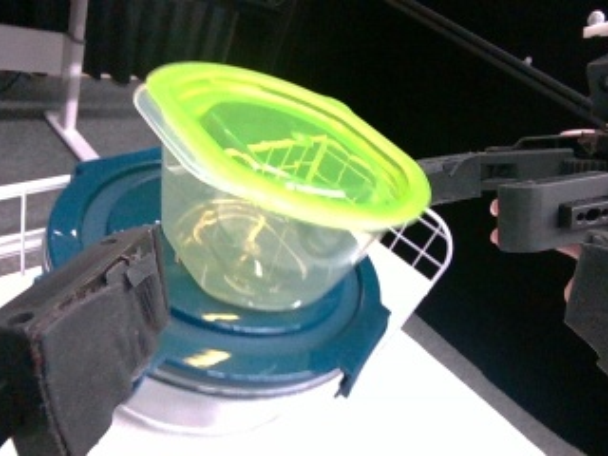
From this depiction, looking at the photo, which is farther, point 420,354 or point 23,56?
point 23,56

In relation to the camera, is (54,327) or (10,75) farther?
(10,75)

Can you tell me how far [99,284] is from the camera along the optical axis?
0.071m

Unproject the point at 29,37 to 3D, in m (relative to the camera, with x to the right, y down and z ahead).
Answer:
(-0.937, -0.654, 1.460)

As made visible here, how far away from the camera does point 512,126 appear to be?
104.7cm

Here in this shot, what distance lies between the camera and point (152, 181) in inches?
8.18

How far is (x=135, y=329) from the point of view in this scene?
0.079 meters

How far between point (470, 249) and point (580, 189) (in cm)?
109.5

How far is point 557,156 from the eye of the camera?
0.663ft

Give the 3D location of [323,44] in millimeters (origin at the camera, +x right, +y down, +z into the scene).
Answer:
(69, -622, 1395)

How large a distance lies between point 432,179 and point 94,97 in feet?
7.144

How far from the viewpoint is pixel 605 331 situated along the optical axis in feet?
0.241

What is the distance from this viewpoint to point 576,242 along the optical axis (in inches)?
5.44

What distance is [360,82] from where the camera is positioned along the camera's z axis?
51.95 inches

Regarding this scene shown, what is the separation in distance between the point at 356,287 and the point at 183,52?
86.18 inches

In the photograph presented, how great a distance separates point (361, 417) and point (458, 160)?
0.350 metres

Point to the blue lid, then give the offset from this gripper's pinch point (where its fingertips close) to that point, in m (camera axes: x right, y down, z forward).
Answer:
(259, 346), offset (-0.033, 0.036, 0.041)

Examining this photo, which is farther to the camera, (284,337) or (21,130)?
(21,130)

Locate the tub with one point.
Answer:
(278, 190)
